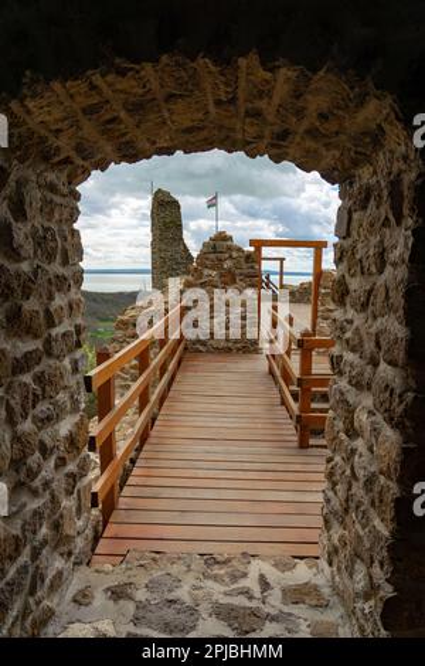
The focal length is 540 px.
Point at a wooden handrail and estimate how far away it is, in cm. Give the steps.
Pixel: (128, 400)
Edge pixels: (94, 505), (179, 303)
Size in pixels = sqrt((179 - 94)^2 + (505 - 303)^2) = 219 px
Actual size: about 165.2 cm
Distance = focal length * actual size / size in pixels = 540 * 165.2 / 219 = 407.3 cm
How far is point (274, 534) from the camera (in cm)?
399.4
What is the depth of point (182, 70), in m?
2.443
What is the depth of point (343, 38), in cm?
232.2
